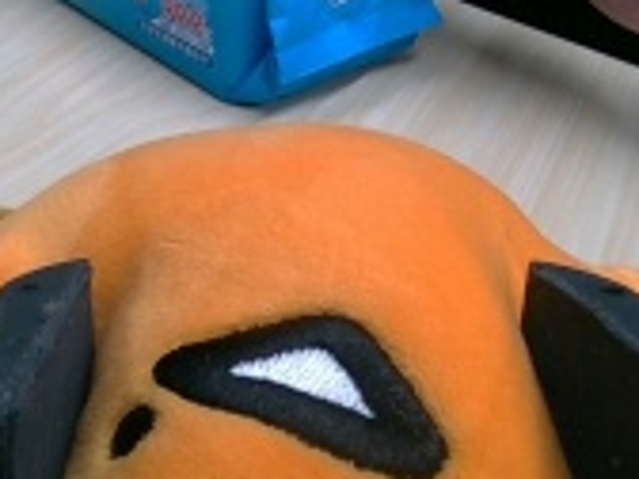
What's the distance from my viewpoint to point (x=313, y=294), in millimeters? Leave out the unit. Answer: 90
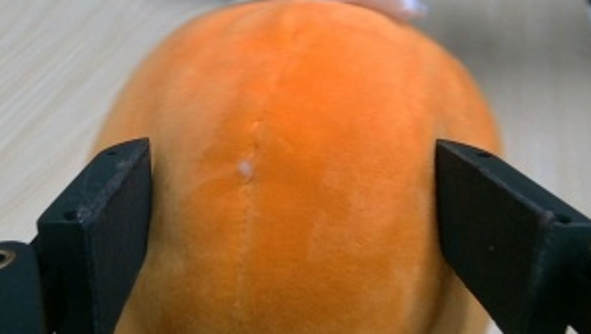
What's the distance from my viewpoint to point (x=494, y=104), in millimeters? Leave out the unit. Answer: 246
